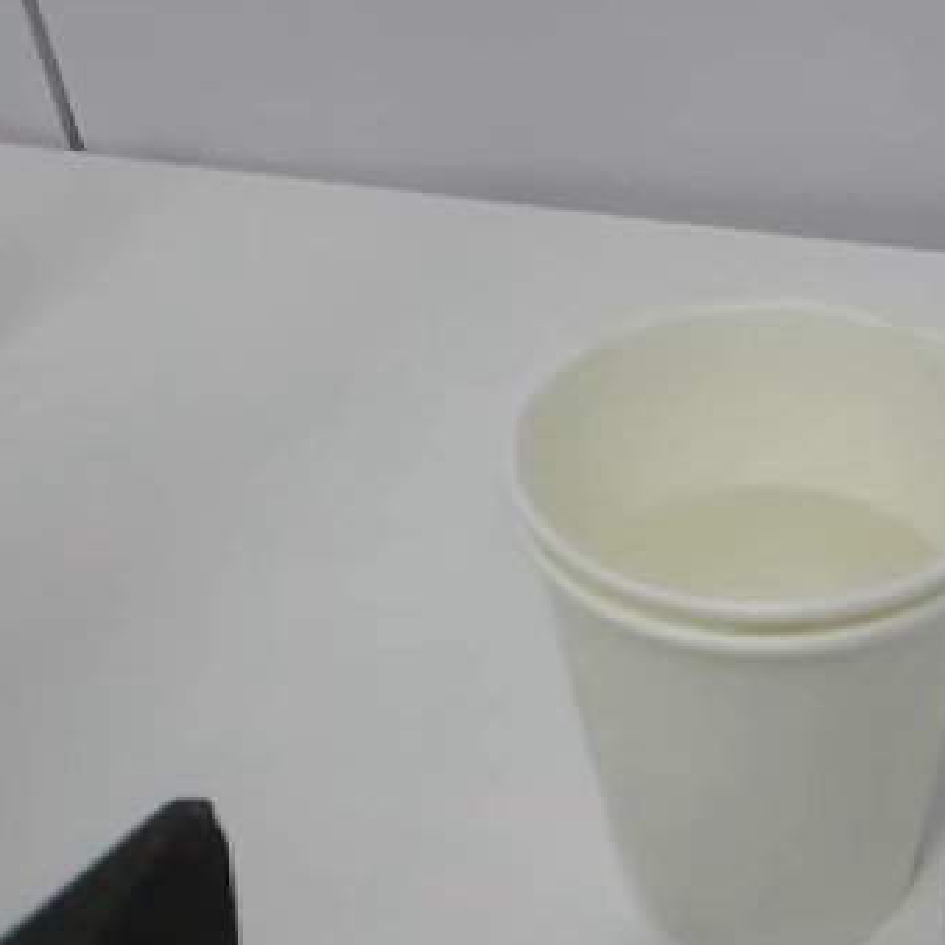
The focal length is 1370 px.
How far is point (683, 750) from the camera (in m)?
0.198
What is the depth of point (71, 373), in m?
0.406
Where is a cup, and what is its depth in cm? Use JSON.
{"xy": [773, 493], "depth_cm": 23.2}
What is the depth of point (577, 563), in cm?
18.0
